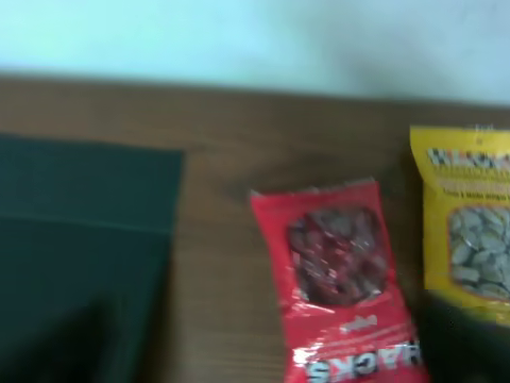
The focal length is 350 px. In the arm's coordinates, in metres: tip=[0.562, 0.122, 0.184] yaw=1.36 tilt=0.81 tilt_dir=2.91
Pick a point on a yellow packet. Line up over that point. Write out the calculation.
Yellow packet: at (488, 254)
Going straight down, the gripper lands at: (249, 324)
Gap right in the image ≈ 0.189 m
Gap up in the image ≈ 0.053 m
Image right, in the arm's axes = (cos(yaw), sin(yaw)) = (cos(1.36), sin(1.36)) = (0.209, 0.978)
Image up, in the arm's axes = (-sin(yaw), cos(yaw)) = (-0.978, 0.209)
Move = gap right × image right + gap up × image up = 0.189 × (0.209, 0.978) + 0.053 × (-0.978, 0.209) = (-0.012, 0.196) m
New position = tip + move = (0.562, 0.122) + (-0.012, 0.196) = (0.550, 0.318) m
Distance to move = √((-0.012)² + 0.196²) = 0.196 m
Lined up before moving (within 0.02 m)? 0.196 ≥ 0.02, so no
